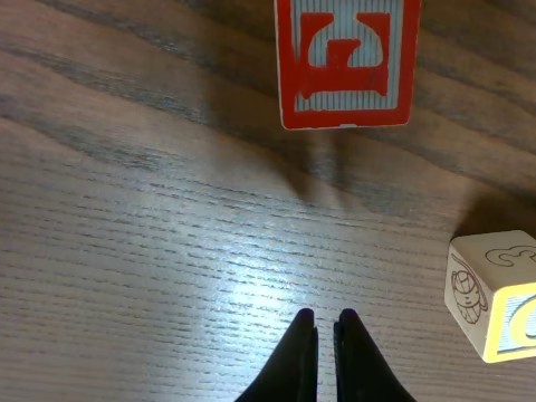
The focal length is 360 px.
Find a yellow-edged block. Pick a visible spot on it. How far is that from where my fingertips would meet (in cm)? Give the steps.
Where the fingertips would meet: pixel (319, 329), depth ≈ 9.5 cm
Yellow-edged block: pixel (515, 288), depth ≈ 10.4 cm
Ahead = object depth - fingertip depth = 10.4 - 9.5 = 0.9 cm
Right of the fingertips ≈ 5.7 cm
Down from the fingertips ≈ -0.8 cm
Distance = sqrt(ahead^2 + right^2 + down^2) = sqrt(0.9^2 + 5.7^2 + (-0.8)^2) = 5.8 cm
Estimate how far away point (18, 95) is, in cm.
9.6
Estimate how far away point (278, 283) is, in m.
0.13
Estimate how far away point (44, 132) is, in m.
0.10
